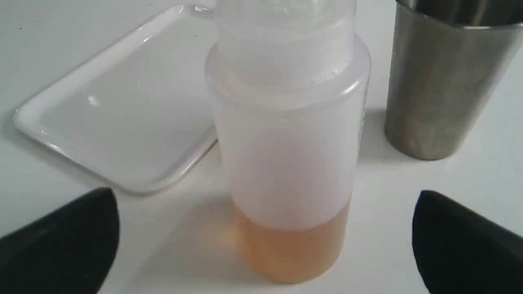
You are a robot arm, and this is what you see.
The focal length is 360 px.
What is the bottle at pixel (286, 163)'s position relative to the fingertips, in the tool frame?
right: 0.008 metres, up: 0.003 metres and forward: 0.035 metres

